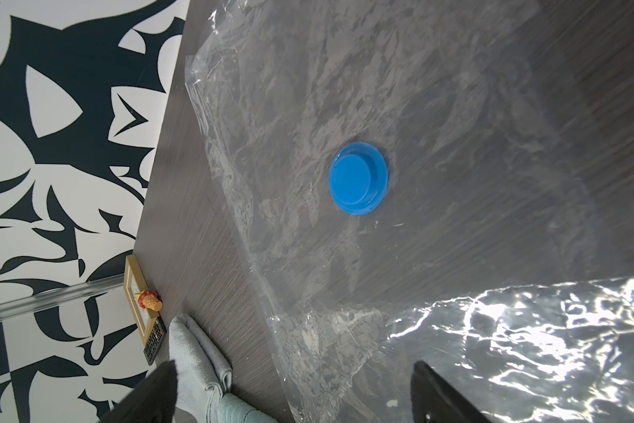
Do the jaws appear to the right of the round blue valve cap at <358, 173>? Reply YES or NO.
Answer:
NO
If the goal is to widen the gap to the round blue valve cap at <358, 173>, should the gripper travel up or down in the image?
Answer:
down
